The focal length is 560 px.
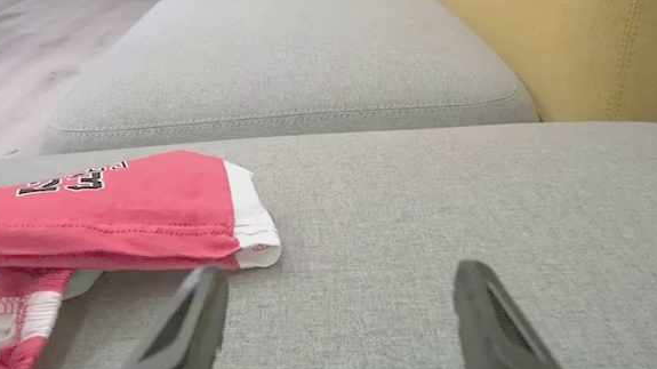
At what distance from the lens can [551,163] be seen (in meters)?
0.36

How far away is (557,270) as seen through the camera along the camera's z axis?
0.844ft

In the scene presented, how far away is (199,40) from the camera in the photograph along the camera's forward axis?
2.416ft

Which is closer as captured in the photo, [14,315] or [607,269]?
[14,315]

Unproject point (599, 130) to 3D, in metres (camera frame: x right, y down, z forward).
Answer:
(0.208, -0.041, 0.435)

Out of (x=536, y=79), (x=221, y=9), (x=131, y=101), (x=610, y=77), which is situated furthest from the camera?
(x=221, y=9)

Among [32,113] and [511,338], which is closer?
[511,338]

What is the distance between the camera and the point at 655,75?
530mm

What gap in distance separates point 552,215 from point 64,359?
245 millimetres

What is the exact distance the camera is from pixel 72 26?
8.796ft

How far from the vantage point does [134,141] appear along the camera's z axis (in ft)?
1.92

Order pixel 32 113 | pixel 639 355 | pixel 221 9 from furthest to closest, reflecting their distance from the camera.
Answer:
pixel 32 113, pixel 221 9, pixel 639 355

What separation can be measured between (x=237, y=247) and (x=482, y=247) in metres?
0.12

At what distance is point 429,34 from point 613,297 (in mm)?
556

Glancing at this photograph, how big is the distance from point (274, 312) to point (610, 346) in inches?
5.34

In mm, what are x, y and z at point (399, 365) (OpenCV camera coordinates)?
(27, 69, 209)

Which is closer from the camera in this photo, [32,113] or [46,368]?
[46,368]

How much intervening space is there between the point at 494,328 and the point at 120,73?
0.66 m

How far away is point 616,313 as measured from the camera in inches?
9.09

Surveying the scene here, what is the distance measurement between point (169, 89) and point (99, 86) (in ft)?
0.30

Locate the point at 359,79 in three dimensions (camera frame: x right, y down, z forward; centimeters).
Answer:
(3.3, -11.2, 61.7)

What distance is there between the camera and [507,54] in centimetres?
75.1

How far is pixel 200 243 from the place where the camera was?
0.816ft
